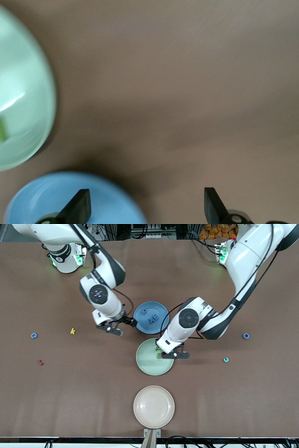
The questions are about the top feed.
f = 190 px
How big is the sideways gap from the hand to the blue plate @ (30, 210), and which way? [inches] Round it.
Estimate: 7 inches left.
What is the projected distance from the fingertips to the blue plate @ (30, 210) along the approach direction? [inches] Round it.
4 inches ahead.
